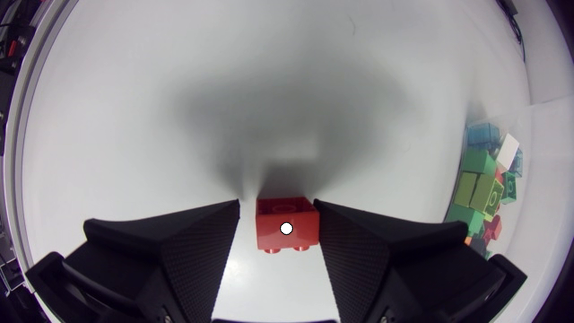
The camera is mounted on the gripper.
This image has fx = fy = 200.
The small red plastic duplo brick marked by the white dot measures 3 cm across.
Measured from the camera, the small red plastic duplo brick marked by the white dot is 10 cm away.
